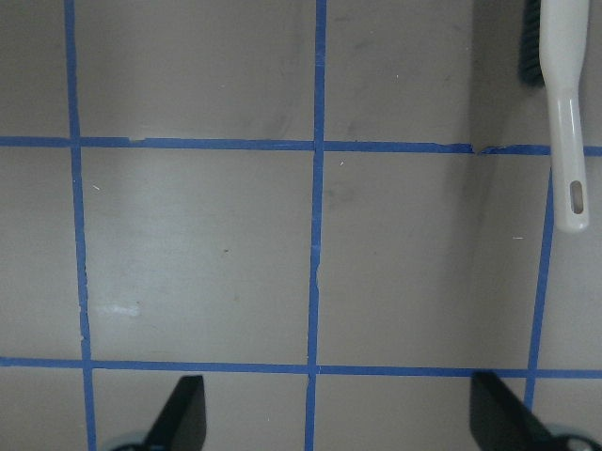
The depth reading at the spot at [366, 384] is 48 centimeters.
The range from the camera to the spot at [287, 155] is 44 centimeters.
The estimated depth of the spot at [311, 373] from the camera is 47 centimeters.
